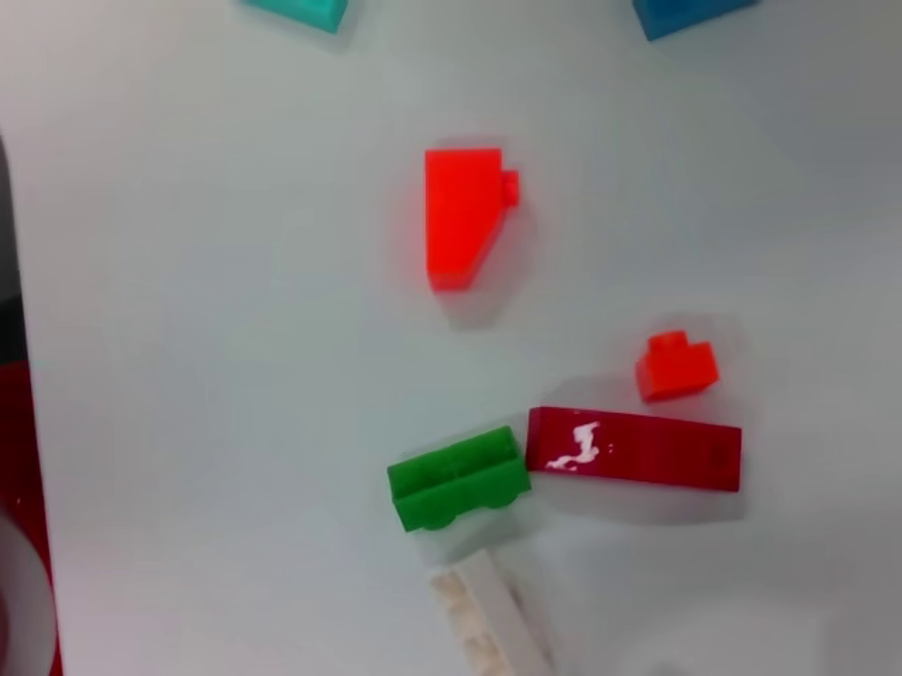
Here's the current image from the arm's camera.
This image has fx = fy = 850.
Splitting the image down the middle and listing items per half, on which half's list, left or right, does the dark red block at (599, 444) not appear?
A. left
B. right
A.
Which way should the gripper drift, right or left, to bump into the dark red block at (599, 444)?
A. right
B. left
A.
